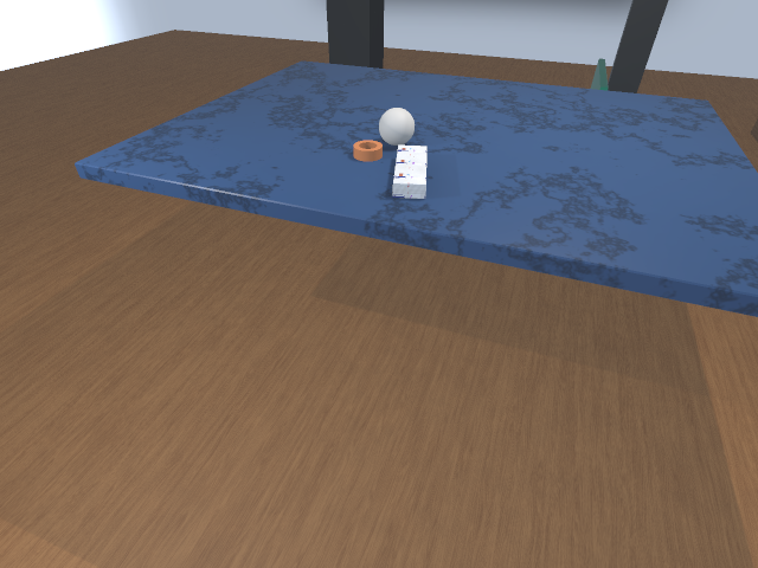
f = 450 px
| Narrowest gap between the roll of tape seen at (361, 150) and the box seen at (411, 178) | 28 mm |
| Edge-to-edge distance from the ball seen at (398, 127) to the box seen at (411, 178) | 33 mm |
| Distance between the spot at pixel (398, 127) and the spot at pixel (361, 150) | 84 mm |
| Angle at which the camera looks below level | 38 deg |
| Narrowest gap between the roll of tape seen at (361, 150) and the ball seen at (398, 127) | 19 mm |
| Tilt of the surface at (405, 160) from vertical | 90 deg |
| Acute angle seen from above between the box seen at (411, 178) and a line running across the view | 85 deg |
